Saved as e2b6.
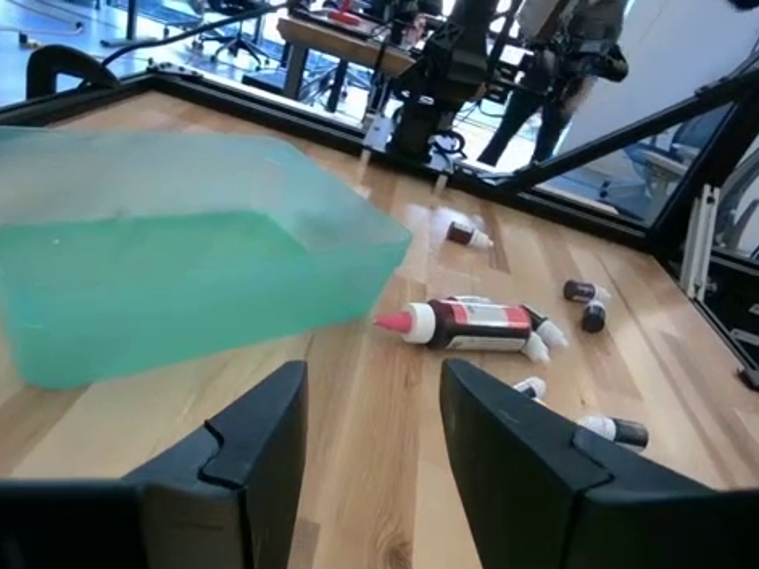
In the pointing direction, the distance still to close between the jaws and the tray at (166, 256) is 277 millimeters.
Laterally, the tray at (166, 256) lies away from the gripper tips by 133 millimeters to the left.
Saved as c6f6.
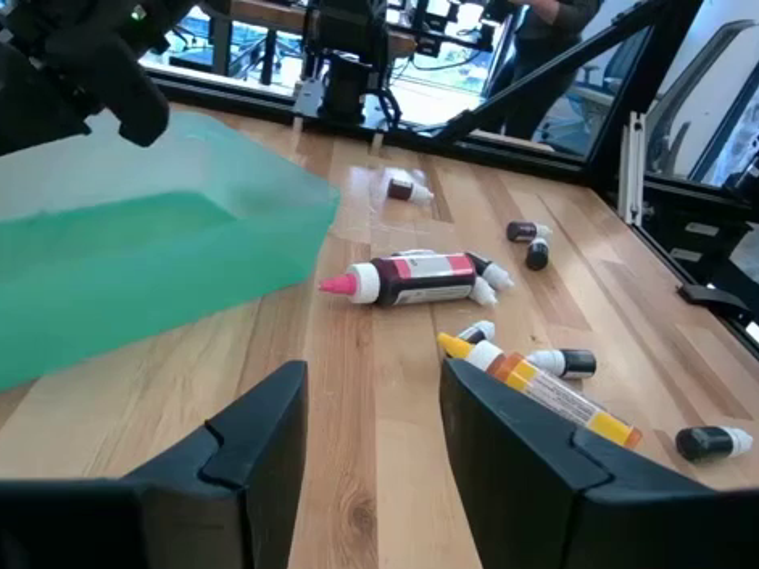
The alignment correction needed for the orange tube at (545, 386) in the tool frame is 108 millimeters to the right and 90 millimeters down.
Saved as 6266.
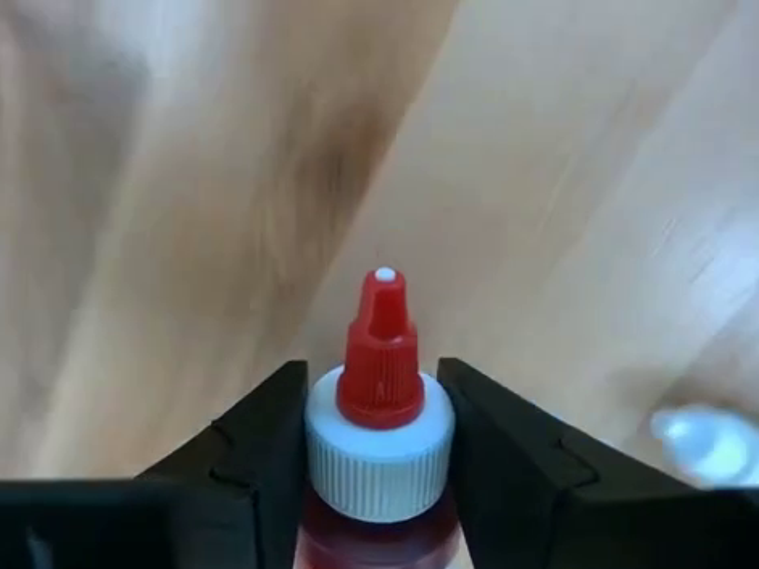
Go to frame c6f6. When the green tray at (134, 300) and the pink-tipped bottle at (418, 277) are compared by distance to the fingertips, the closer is the green tray.
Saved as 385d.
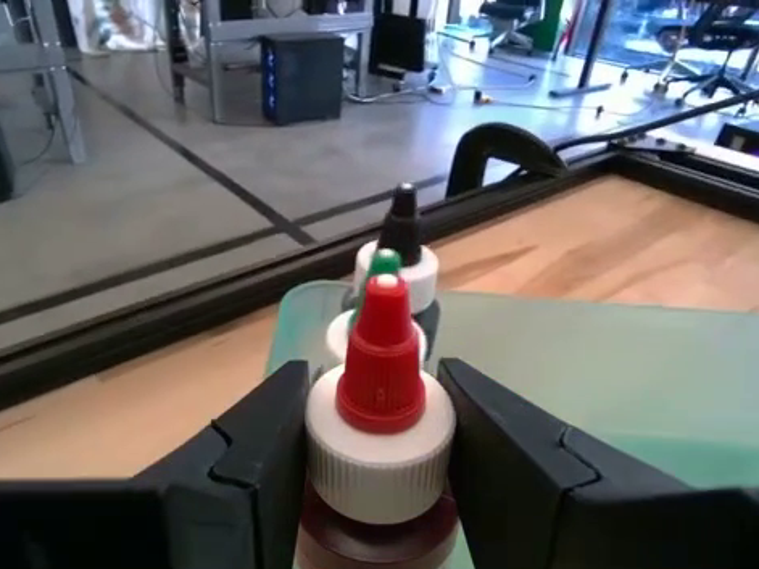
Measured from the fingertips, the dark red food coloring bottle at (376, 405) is 24 millimeters away.
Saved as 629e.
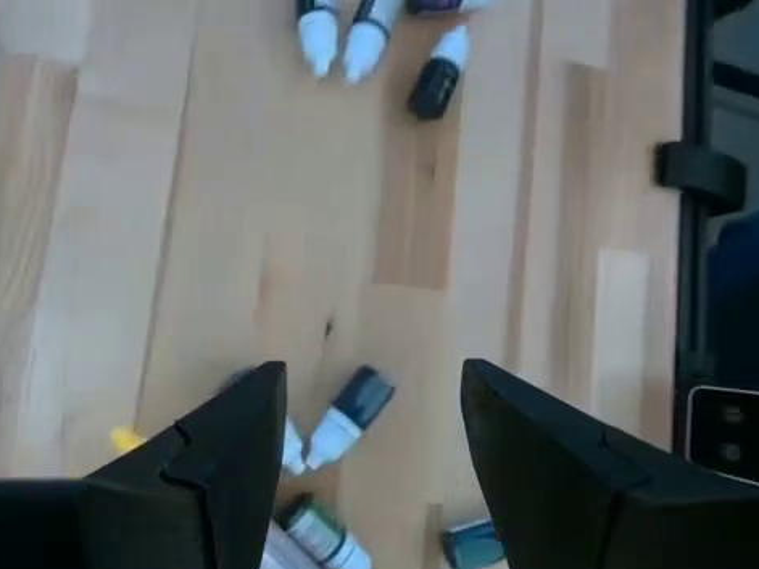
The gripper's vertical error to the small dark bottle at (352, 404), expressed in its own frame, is 63 millimeters down.
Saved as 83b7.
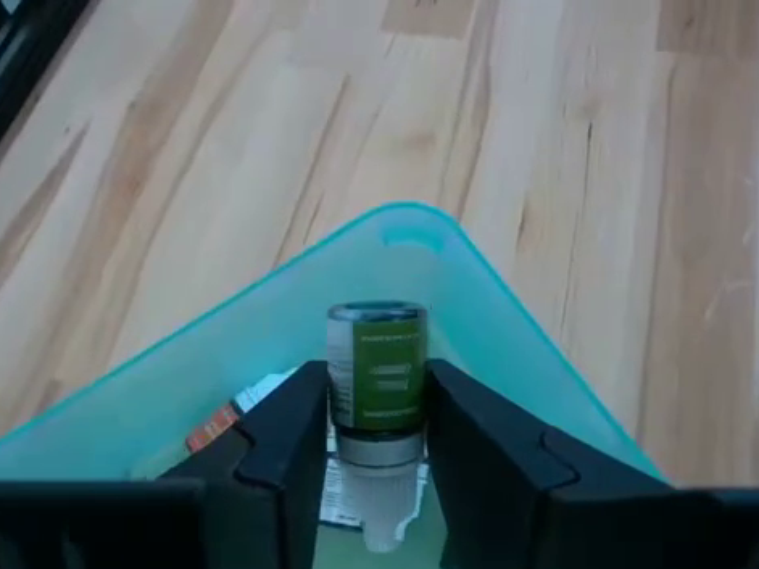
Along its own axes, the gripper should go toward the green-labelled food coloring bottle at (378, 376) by 2 millimeters to the left and 11 millimeters up.
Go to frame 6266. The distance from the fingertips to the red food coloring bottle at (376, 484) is 30 millimeters.
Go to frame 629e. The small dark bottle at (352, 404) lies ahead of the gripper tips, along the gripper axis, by 96 millimeters.
